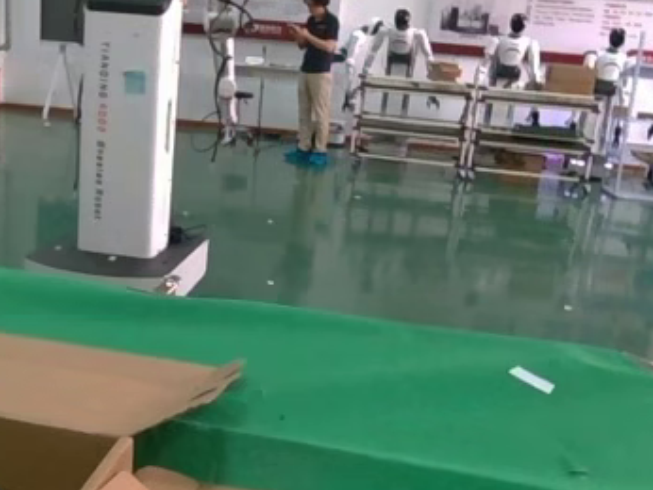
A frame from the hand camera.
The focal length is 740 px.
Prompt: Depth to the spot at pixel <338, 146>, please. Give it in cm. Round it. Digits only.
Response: 634

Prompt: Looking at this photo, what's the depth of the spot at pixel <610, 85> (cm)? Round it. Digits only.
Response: 586

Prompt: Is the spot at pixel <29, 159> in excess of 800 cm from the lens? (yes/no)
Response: No

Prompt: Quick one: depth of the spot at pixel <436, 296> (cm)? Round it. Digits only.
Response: 341

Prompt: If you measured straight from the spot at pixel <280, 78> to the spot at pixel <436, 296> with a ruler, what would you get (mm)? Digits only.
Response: 3532

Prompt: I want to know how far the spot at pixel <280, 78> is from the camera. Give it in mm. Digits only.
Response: 6390

